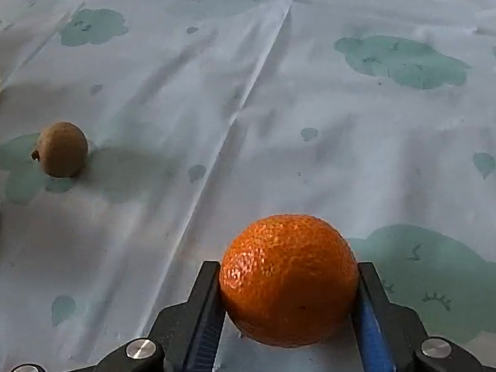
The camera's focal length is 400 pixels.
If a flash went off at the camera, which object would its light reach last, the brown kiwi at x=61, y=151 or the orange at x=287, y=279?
the brown kiwi
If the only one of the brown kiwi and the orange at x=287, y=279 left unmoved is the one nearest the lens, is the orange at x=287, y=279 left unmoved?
yes
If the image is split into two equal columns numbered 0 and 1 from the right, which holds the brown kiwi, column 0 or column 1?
column 1
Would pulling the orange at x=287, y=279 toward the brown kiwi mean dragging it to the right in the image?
no
